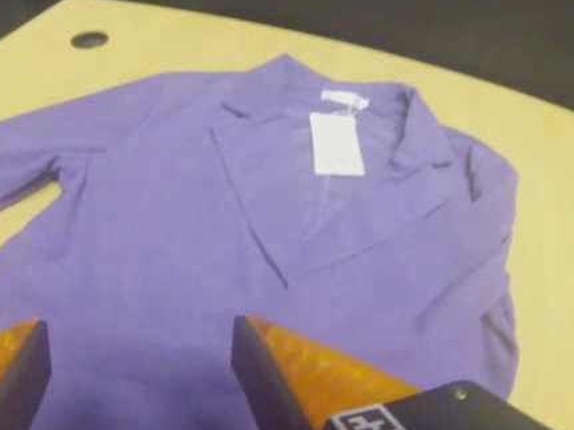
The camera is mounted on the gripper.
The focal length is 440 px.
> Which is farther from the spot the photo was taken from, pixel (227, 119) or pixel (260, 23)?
pixel (260, 23)
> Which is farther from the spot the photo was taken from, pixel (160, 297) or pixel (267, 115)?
pixel (267, 115)
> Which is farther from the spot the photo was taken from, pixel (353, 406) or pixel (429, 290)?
pixel (429, 290)
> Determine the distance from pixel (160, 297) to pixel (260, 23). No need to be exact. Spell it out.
fifty-two centimetres
